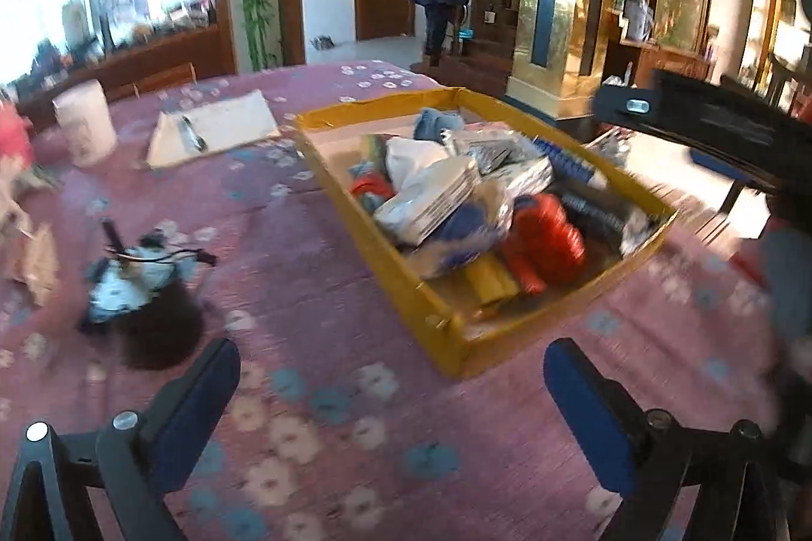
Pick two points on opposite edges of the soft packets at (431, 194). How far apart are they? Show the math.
Real span ≈ 6.8 cm
Endpoints: (392, 233), (471, 157)
Span in the image = √((471 − 392)² + (233 − 157)²) = 110 px
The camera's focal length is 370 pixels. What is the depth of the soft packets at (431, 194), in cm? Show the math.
Distance = focal length × real span ÷ span in the image = 370 × 6.8 ÷ 110 = 22.9 cm
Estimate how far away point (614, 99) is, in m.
0.136
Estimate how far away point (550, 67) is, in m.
1.847
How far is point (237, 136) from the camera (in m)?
0.426
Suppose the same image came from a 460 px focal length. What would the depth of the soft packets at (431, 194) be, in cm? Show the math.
Distance = focal length × real span ÷ span in the image = 460 × 6.8 ÷ 110 = 28.4 cm
